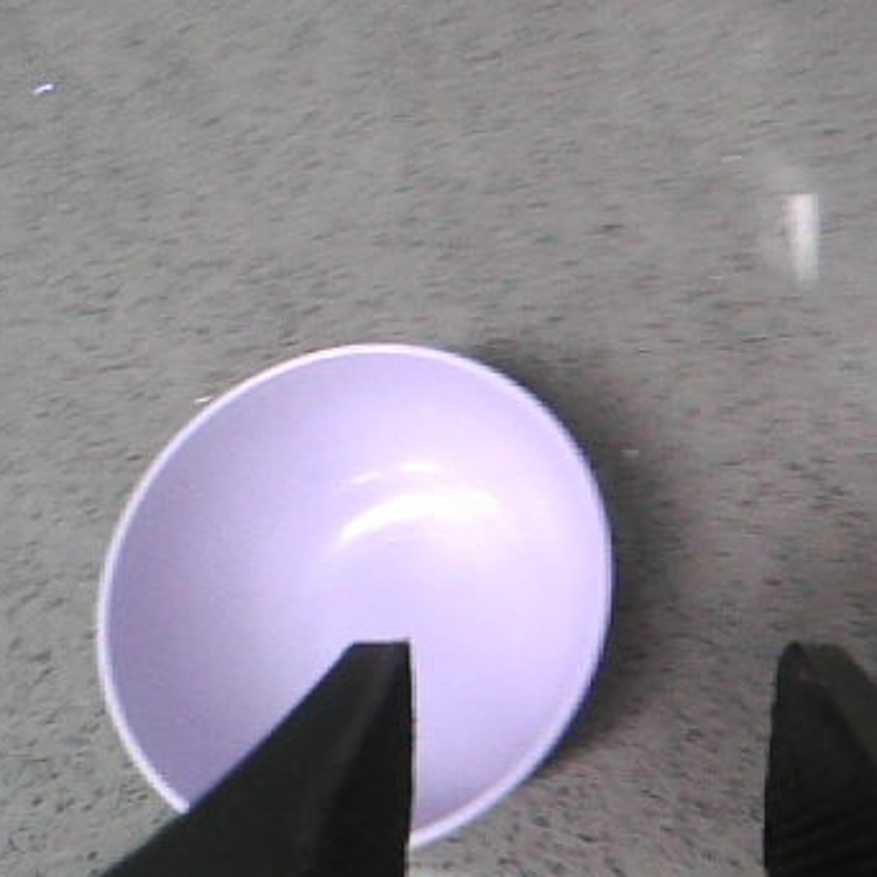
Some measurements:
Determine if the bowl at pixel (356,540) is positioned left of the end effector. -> Yep.
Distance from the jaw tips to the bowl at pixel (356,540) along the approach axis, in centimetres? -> About 22.7 cm.
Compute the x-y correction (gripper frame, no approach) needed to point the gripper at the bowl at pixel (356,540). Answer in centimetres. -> 6.4 cm to the left, 9.5 cm down.
